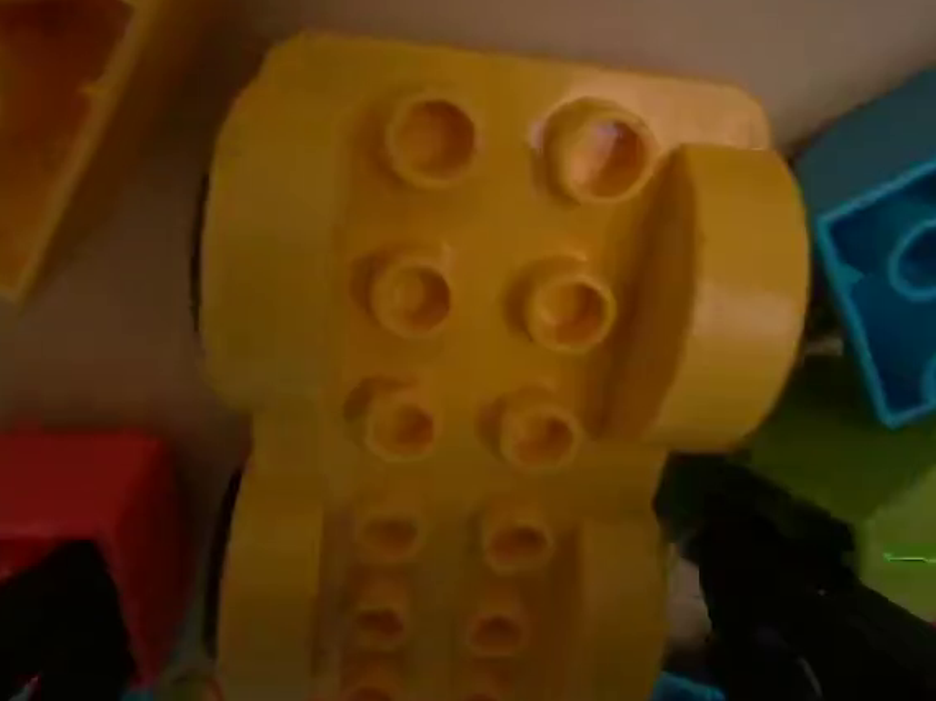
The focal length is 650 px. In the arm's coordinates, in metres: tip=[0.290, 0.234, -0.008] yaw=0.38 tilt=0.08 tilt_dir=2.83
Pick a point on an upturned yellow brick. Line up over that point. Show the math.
Upturned yellow brick: pixel (50, 60)
Going straight down, the gripper lands at: (426, 545)
Offset right in the picture ≈ -0.034 m
Offset up in the picture ≈ 0.068 m
Picture right, in the arm's axes = (cos(yaw), sin(yaw)) = (cos(0.38), sin(0.38)) = (0.929, 0.371)
Picture up, in the arm's axes = (-sin(yaw), cos(yaw)) = (-0.371, 0.929)
Move = offset right × picture right + offset up × picture up = -0.034 × (0.929, 0.371) + 0.068 × (-0.371, 0.929) = (-0.057, 0.051) m
Target = tip + move = (0.290, 0.234) + (-0.057, 0.051) = (0.233, 0.285) m
Length of the move = √((-0.057)² + 0.051²) = 0.076 m
Already lined up (within 0.02 m)? 0.076 ≥ 0.02, so no
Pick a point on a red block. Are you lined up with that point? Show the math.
Red block: pixel (83, 512)
Going straight down, the gripper lands at: (426, 545)
Offset right in the picture ≈ -0.043 m
Offset up in the picture ≈ 0.015 m
Picture right, in the arm's axes = (cos(yaw), sin(yaw)) = (cos(0.38), sin(0.38)) = (0.929, 0.371)
Picture up, in the arm's axes = (-sin(yaw), cos(yaw)) = (-0.371, 0.929)
Move = offset right × picture right + offset up × picture up = -0.043 × (0.929, 0.371) + 0.015 × (-0.371, 0.929) = (-0.046, -0.002) m
Target = tip + move = (0.290, 0.234) + (-0.046, -0.002) = (0.244, 0.232) m
Length of the move = √((-0.046)² + (-0.002)²) = 0.046 m
Lined up (within 0.02 m)? 0.046 ≥ 0.02, so no
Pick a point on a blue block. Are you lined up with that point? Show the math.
Blue block: pixel (874, 226)
Going straight down, the gripper lands at: (426, 545)
Offset right in the picture ≈ 0.049 m
Offset up in the picture ≈ 0.050 m
Picture right, in the arm's axes = (cos(yaw), sin(yaw)) = (cos(0.38), sin(0.38)) = (0.929, 0.371)
Picture up, in the arm's axes = (-sin(yaw), cos(yaw)) = (-0.371, 0.929)
Move = offset right × picture right + offset up × picture up = 0.049 × (0.929, 0.371) + 0.050 × (-0.371, 0.929) = (0.027, 0.065) m
Target = tip + move = (0.290, 0.234) + (0.027, 0.065) = (0.317, 0.299) m
Length of the move = √(0.027² + 0.065²) = 0.070 m
Lined up (within 0.02 m)? 0.070 ≥ 0.02, so no
